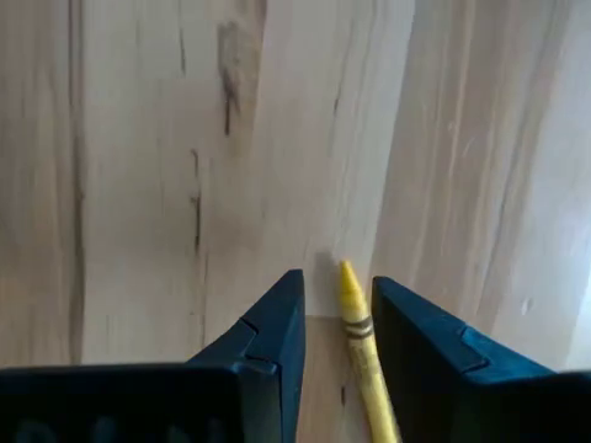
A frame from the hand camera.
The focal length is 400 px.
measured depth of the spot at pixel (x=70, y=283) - 11.9 centimetres.
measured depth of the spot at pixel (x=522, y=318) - 14.5 centimetres.
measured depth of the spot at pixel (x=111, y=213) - 11.7 centimetres.
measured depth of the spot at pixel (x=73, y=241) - 11.7 centimetres.
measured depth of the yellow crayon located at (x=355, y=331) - 13.3 centimetres.
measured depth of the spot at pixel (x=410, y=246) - 13.3 centimetres.
